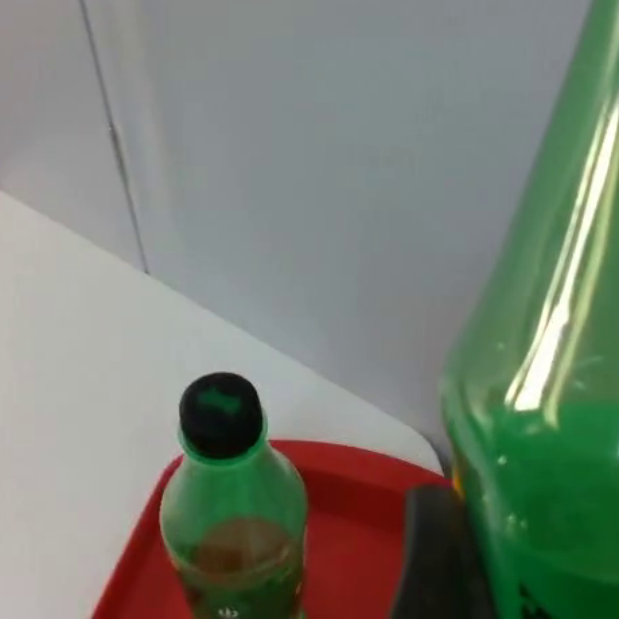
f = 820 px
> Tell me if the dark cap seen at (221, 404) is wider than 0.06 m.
no
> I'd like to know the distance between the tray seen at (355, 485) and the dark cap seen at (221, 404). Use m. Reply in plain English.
That's roughly 0.250 m.
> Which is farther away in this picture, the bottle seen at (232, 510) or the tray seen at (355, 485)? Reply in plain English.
Probably the tray.
